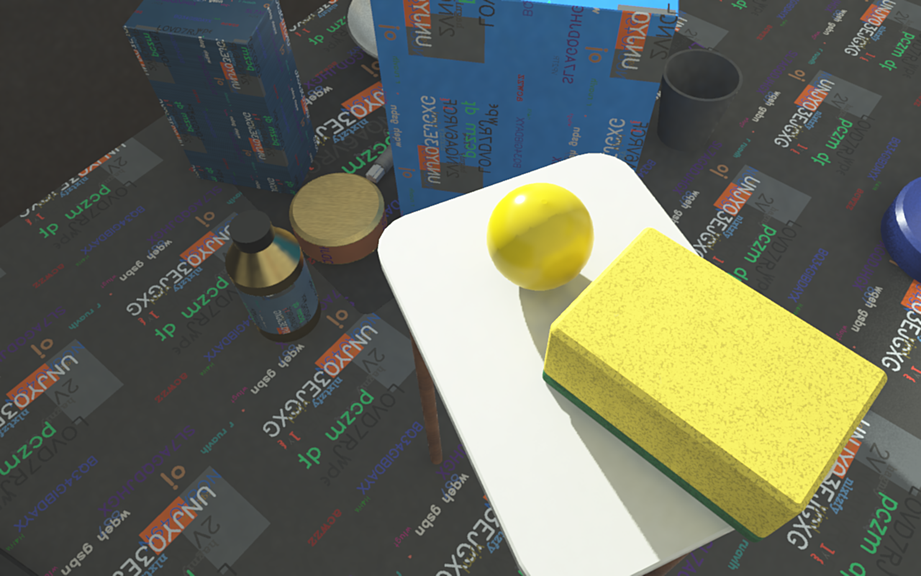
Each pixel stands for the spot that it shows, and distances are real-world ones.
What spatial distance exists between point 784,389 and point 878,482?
14.73 inches

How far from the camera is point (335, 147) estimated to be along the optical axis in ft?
2.32

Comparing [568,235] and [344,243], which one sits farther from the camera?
[344,243]

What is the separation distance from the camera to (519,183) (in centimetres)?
32.0

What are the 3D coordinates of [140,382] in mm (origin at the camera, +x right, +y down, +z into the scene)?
(-262, 77, 567)

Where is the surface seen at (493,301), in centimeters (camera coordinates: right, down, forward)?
(1.4, 0.5, 28.6)

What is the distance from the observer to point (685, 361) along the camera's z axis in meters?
0.23

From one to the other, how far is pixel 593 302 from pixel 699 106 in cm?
46.5

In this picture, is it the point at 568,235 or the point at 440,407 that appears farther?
the point at 440,407

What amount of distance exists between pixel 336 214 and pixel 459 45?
0.686 ft

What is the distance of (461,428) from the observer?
25.6 cm

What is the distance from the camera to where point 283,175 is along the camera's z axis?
2.135 ft

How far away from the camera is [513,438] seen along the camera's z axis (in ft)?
0.83

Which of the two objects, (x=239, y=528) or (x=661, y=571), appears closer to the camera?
(x=661, y=571)

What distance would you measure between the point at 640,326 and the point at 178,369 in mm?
453

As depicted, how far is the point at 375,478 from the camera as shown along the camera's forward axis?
520mm

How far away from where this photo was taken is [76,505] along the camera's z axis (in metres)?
0.51
